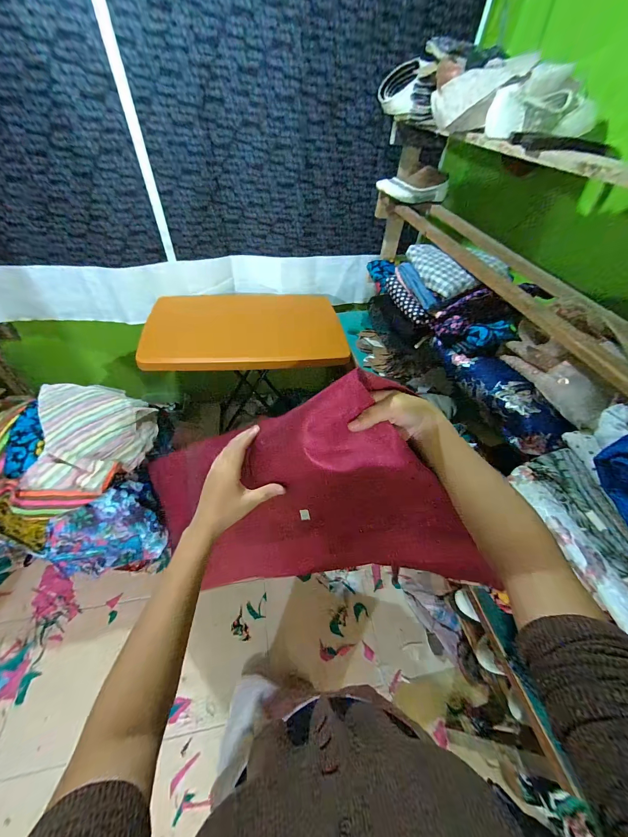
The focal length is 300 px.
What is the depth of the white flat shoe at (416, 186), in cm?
104.4
